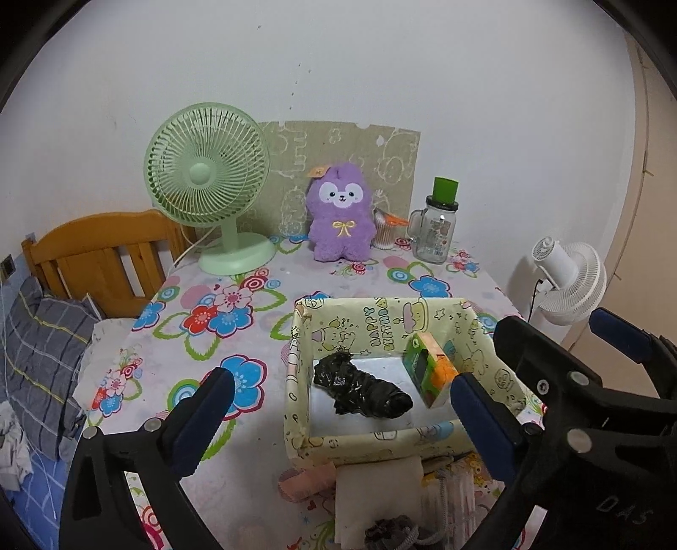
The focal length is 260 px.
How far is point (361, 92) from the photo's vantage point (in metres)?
0.447

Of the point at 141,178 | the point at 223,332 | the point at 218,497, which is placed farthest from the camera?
the point at 141,178

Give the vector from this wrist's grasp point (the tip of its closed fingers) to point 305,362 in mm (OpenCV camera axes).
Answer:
(-35, 31, 117)

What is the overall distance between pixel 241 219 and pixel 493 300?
60.4cm

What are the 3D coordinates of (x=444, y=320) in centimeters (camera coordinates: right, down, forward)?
(12.2, 2.9, 29.0)

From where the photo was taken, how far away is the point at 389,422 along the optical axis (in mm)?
248

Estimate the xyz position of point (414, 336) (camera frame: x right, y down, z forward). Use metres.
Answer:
(0.083, 0.046, 0.285)

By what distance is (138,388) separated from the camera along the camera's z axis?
249mm

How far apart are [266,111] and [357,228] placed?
33.9cm

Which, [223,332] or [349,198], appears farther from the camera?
[349,198]

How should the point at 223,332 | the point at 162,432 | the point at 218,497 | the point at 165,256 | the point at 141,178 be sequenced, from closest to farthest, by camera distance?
the point at 162,432 < the point at 218,497 < the point at 223,332 < the point at 141,178 < the point at 165,256

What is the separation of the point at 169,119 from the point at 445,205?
52.5cm

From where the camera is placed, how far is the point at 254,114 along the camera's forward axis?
0.451 metres

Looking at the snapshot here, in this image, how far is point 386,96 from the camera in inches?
17.83

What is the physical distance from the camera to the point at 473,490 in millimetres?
162

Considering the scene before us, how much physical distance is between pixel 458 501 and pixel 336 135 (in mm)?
653

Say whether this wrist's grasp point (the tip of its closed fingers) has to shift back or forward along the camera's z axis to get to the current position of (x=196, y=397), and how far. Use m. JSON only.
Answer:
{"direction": "back", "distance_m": 0.049}

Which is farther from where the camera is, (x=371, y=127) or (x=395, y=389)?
(x=371, y=127)

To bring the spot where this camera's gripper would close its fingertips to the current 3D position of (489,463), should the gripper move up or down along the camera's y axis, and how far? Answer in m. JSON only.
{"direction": "down", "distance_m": 0.024}

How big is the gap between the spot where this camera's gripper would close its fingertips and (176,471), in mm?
93

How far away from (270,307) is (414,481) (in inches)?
12.72

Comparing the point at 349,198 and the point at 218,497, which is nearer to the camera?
the point at 218,497

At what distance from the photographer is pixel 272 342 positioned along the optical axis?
34.5cm

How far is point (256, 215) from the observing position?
0.598 metres

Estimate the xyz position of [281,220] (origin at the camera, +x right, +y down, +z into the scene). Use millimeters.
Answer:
(-148, -186, 612)

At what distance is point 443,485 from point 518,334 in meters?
0.181

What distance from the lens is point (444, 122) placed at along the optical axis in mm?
491
